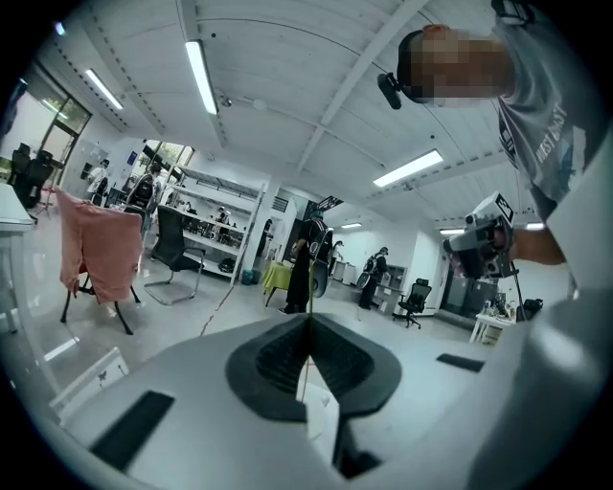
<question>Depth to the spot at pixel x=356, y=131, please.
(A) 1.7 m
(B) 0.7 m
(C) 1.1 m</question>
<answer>A</answer>
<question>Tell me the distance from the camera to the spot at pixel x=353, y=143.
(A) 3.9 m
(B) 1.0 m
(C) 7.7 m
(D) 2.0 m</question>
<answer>D</answer>
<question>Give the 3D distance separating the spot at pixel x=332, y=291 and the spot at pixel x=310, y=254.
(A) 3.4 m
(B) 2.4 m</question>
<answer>B</answer>
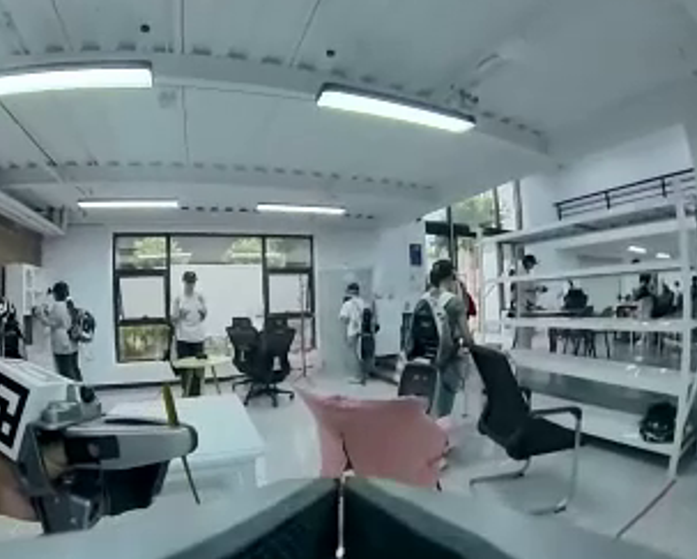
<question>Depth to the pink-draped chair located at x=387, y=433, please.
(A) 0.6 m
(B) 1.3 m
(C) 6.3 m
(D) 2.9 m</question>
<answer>B</answer>
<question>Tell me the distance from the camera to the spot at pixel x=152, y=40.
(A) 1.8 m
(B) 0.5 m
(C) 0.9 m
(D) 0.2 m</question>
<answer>A</answer>
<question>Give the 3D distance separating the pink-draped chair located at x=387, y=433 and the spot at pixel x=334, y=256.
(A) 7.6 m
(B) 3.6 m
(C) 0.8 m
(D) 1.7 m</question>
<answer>B</answer>
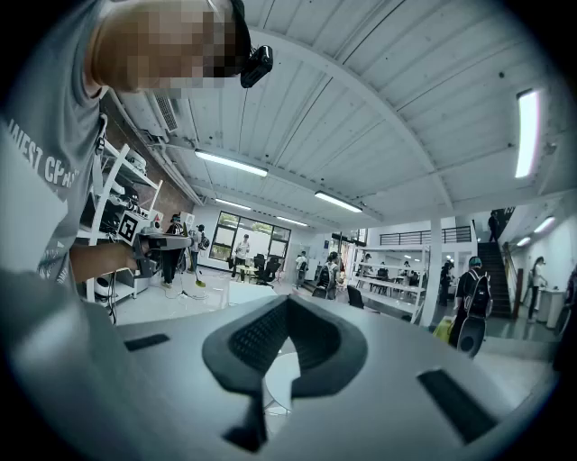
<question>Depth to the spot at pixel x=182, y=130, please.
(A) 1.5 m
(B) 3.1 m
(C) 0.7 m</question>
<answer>A</answer>
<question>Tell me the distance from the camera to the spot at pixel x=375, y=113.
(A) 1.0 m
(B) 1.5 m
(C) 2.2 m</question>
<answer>A</answer>
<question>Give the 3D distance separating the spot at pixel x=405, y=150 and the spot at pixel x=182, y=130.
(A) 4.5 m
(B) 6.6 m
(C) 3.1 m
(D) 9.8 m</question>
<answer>C</answer>
